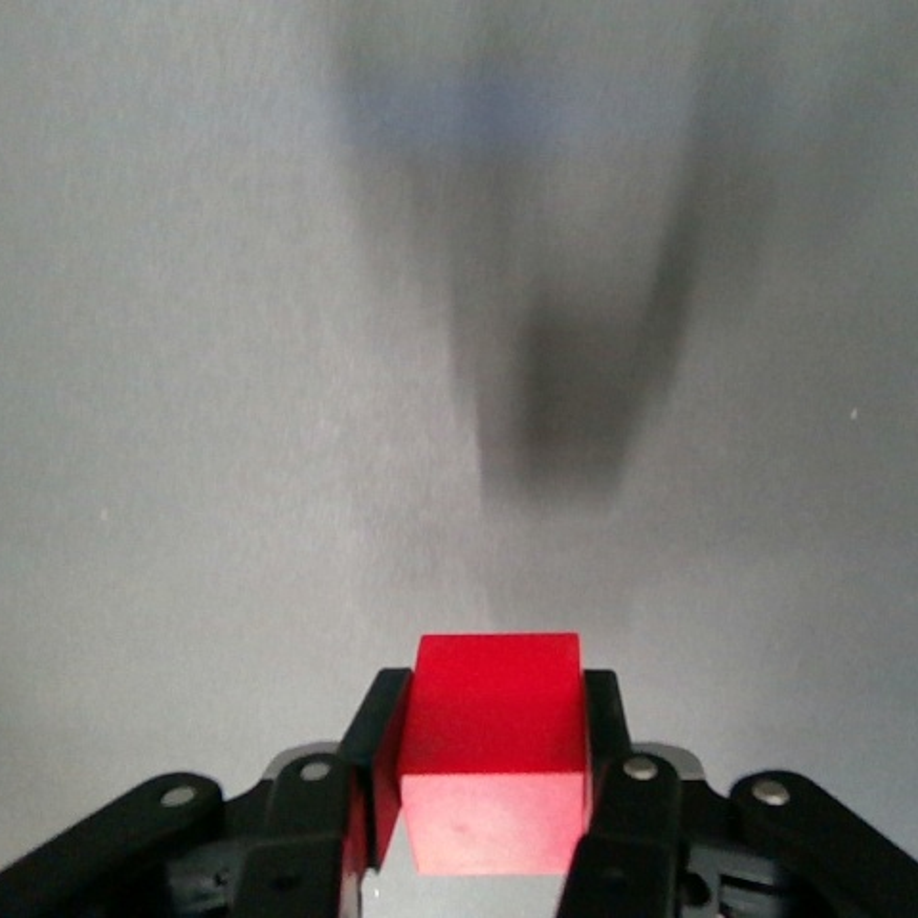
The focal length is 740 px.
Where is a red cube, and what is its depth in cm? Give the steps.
Location: (492, 764)
Endpoints: (493, 635), (493, 873)
Apparent size = 873 - 635 = 238 px
Real size ≈ 4.5 cm
Depth = focal length · real size / apparent size = 740 · 4.5 / 238 = 14.0 cm
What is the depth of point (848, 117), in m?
0.153
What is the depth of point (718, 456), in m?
0.198
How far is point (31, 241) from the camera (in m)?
0.161
